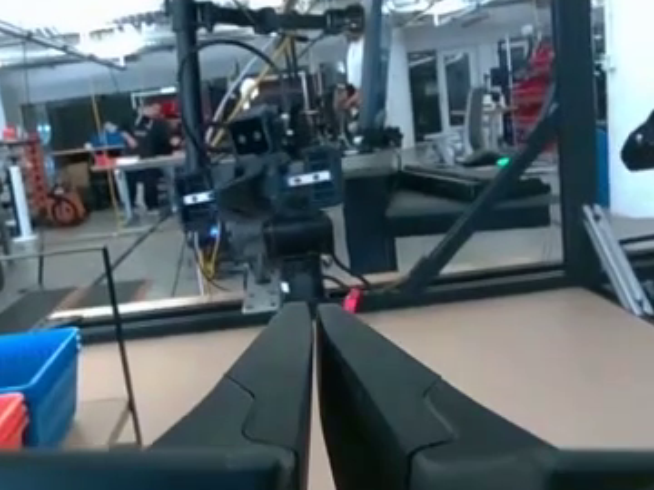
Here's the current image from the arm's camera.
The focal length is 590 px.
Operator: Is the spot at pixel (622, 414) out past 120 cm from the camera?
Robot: No
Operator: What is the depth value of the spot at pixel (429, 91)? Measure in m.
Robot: Roughly 4.147 m
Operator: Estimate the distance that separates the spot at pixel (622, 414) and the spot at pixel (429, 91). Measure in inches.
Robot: Roughly 151.6 in
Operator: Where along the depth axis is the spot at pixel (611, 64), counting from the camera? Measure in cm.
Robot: Roughly 360.7 cm
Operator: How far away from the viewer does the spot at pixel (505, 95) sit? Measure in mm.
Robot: Roughly 4200 mm
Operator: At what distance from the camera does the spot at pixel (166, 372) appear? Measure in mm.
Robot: Roughly 635 mm
